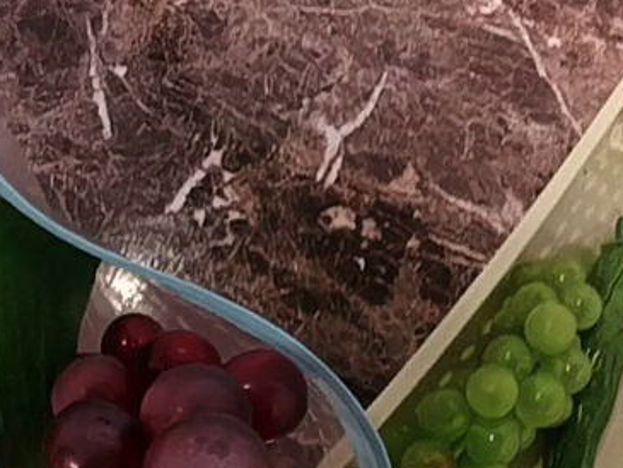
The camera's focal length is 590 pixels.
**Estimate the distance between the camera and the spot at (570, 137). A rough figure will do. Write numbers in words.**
Twenty-seven centimetres.

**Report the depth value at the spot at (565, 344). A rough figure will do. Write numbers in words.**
Nineteen centimetres.

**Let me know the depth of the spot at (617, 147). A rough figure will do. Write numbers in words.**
Twenty-seven centimetres.

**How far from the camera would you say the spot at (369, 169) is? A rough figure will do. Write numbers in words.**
Twenty-seven centimetres.

